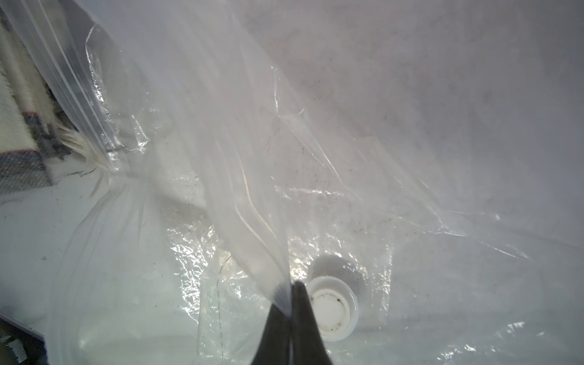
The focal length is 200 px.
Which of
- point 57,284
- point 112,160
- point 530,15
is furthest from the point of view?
point 57,284

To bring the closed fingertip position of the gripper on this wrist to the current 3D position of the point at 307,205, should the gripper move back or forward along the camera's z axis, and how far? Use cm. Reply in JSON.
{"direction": "forward", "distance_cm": 11.1}

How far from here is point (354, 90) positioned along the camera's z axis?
187 millimetres

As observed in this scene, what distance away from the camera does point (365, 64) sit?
0.18 metres

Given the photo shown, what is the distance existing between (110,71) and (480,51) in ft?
1.23

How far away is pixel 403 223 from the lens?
0.19 metres

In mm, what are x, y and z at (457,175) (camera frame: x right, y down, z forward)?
(146, -4, 177)

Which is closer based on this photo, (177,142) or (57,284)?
(177,142)

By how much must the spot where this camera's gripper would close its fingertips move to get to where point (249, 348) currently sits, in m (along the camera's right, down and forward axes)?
(-0.047, 0.134, 0.147)

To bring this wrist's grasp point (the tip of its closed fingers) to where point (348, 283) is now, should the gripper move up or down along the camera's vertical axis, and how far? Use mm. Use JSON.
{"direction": "down", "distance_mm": 45}

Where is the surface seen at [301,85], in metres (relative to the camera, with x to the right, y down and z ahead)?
(0.013, -0.085, 0.196)

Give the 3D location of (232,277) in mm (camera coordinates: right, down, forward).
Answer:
(-65, 104, 236)

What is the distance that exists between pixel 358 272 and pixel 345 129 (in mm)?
131

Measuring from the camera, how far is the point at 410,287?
19.3 centimetres

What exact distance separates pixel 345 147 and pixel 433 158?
0.08 meters

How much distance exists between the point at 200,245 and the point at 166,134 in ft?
0.41

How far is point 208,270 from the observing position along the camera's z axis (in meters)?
0.24

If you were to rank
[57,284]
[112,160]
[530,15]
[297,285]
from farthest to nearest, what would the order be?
[57,284], [112,160], [530,15], [297,285]

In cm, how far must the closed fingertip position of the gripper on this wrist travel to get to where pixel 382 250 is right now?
13.4

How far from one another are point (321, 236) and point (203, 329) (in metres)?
0.19

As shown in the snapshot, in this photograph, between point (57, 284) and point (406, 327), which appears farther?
point (57, 284)

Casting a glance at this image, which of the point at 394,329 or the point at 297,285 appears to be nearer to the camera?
the point at 297,285

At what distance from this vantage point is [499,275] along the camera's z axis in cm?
17.7

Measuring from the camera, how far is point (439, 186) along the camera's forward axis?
0.591 feet

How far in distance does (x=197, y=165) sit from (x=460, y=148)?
25.6 centimetres

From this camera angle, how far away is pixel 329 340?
0.678ft

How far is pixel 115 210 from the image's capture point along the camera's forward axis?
0.26 meters
